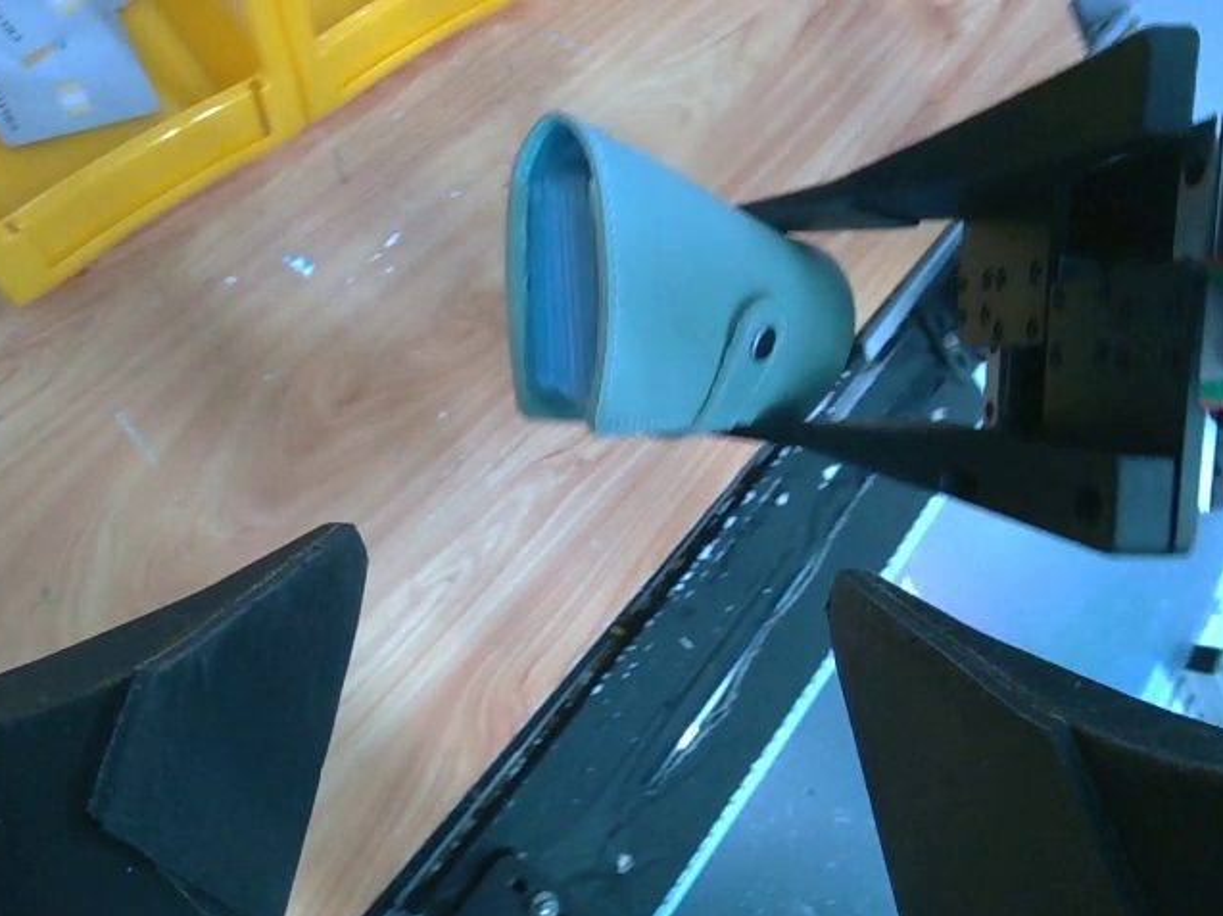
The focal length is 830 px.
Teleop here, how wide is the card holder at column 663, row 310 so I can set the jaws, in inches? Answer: about 2.7 in
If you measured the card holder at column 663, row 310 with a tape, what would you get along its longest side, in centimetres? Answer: about 9.9 cm
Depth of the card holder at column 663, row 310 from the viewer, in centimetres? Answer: about 20.0 cm
